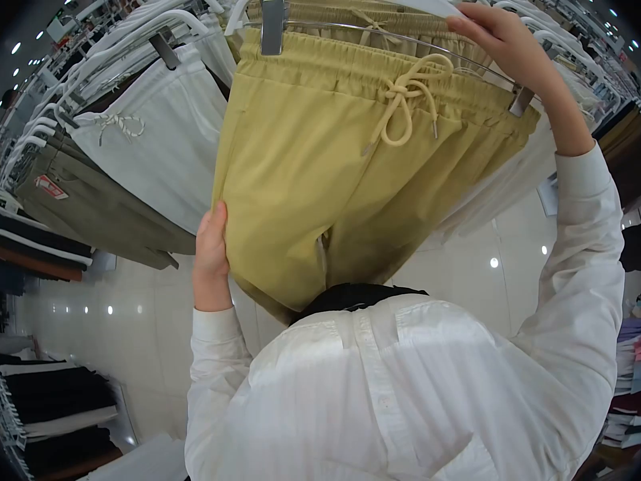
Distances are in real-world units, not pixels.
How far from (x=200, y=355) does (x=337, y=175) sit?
318 millimetres

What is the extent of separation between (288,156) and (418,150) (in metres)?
0.153

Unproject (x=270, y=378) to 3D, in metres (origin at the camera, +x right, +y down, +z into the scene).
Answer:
(-0.050, 0.137, 0.215)

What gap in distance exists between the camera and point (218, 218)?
261 mm

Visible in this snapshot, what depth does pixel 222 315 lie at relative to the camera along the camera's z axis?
330mm

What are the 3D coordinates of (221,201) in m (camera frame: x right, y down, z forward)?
(-0.112, -0.045, 0.260)

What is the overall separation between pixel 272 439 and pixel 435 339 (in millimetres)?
171

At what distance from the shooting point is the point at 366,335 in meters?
0.241

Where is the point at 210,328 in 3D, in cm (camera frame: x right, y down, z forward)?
(-16.1, 12.6, 31.6)

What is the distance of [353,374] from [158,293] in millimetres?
1753

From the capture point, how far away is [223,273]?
1.069 feet

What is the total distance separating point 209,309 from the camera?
0.318 m

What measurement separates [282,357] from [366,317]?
10.6 centimetres

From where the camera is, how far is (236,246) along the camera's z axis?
0.284m

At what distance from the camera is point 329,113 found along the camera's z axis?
0.696ft

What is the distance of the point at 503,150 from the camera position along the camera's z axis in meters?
0.230

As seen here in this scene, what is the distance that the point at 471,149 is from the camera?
243mm

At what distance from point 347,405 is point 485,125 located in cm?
31.5
